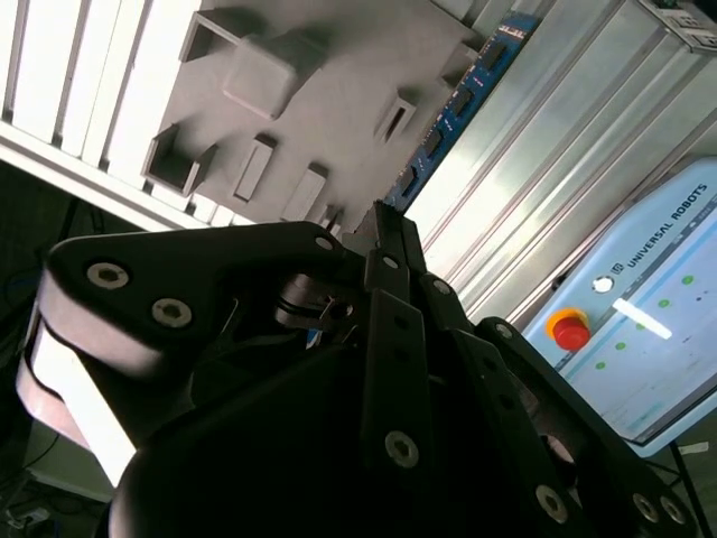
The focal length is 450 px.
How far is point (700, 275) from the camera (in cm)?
37.3
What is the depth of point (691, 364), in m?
0.436
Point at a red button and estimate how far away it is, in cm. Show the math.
Pixel: (571, 333)
Edge pixels: (560, 321), (581, 347)
Apparent size = √((581 - 560)² + (347 - 321)²) = 33 px
True size ≈ 2.9 cm
Distance from the camera = focal length · true size / apparent size = 450 · 2.9 / 33 = 39.5 cm
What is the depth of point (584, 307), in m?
0.389
